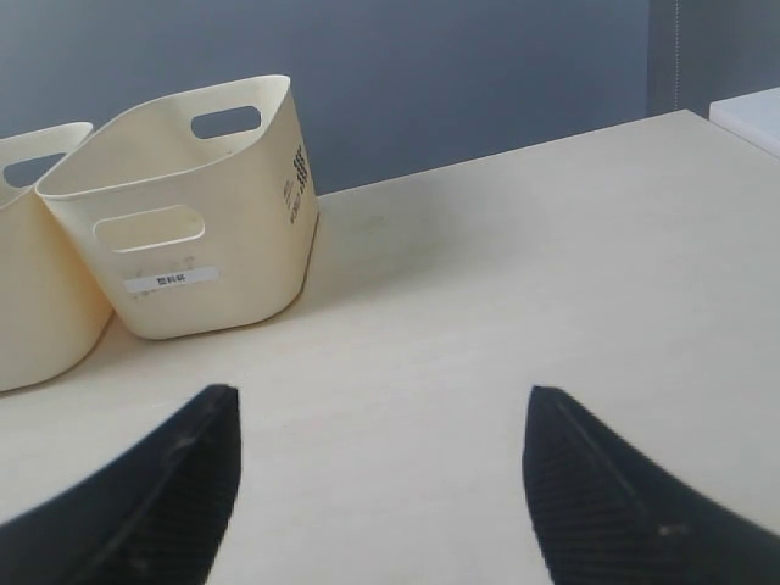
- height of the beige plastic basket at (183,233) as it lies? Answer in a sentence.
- It's 142 millimetres tall.
